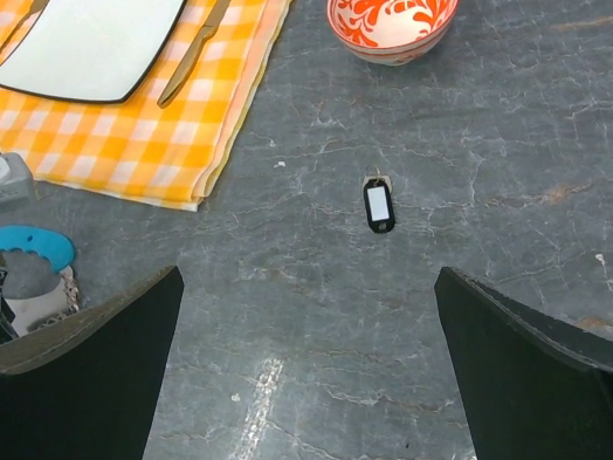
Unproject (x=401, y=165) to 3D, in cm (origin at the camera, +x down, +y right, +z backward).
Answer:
(-5.5, 8.2, -39.0)

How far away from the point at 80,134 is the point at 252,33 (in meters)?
0.216

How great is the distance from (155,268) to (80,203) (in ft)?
0.409

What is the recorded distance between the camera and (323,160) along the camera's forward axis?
16.21 inches

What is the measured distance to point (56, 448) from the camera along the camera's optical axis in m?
0.081

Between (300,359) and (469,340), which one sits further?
(300,359)

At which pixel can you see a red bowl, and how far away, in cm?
[394,5], 43.1 cm

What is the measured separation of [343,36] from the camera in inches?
15.18

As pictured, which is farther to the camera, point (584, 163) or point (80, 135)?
point (80, 135)

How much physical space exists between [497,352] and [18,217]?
0.516m

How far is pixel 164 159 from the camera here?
0.452m

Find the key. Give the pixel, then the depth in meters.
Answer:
(379, 206), 0.377 meters

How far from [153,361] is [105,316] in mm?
30

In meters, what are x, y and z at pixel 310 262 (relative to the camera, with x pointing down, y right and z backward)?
(0.027, 0.004, -0.379)

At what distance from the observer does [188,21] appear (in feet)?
1.703

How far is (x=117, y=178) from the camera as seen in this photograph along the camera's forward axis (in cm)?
45.7

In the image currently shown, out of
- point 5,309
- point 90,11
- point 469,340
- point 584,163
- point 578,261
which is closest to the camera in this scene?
point 469,340

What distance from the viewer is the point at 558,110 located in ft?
1.220

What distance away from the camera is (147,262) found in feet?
1.378
